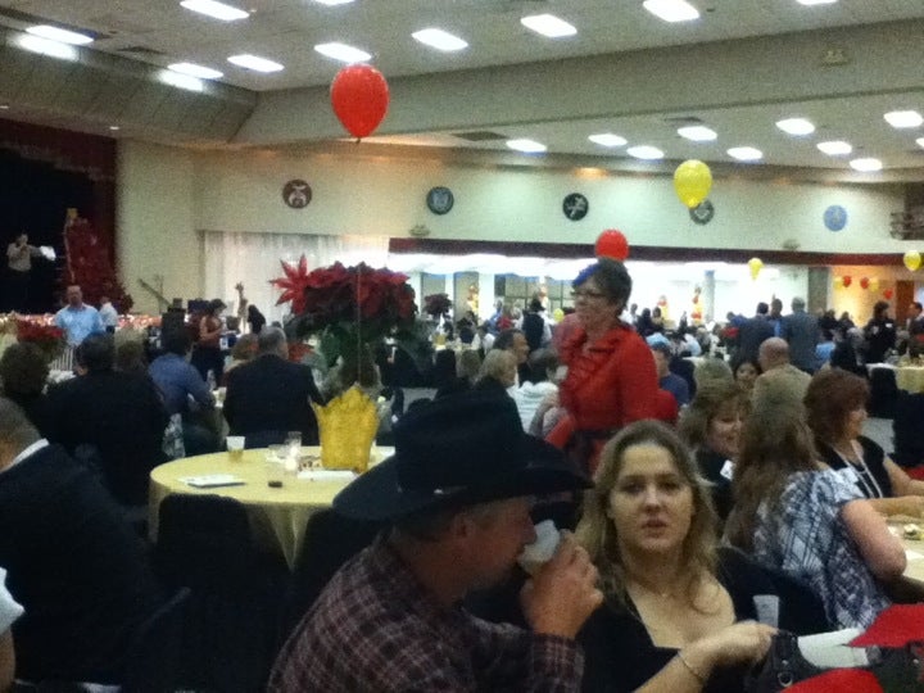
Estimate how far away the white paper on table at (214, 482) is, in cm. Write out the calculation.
Endpoints: (185, 483), (242, 479)
Physical size ≈ 24.2 cm
Size in pixels = √((242 - 185)² + (483 - 479)²) = 57 px
Focal length ≈ 1160 px
Depth = focal length × physical size / size in pixels = 1160 × 24.2 / 57 = 492.5 cm
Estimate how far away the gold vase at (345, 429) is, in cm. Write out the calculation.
Endpoints: (355, 384), (355, 473)
Physical size ≈ 39.2 cm
Size in pixels = 473 - 384 = 89 px
Depth = focal length × physical size / size in pixels = 1160 × 39.2 / 89 = 510.9 cm
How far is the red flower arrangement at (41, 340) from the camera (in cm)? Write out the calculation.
Endpoints: (18, 321), (62, 352)
Physical size ≈ 34.6 cm
Size in pixels = √((62 - 18)² + (352 - 321)²) = 54 px
Depth = focal length × physical size / size in pixels = 1160 × 34.6 / 54 = 743.3 cm
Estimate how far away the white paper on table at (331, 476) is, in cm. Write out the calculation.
Endpoints: (297, 474), (356, 476)
Physical size ≈ 26.0 cm
Size in pixels = √((356 - 297)² + (476 - 474)²) = 59 px
Depth = focal length × physical size / size in pixels = 1160 × 26.0 / 59 = 511.2 cm
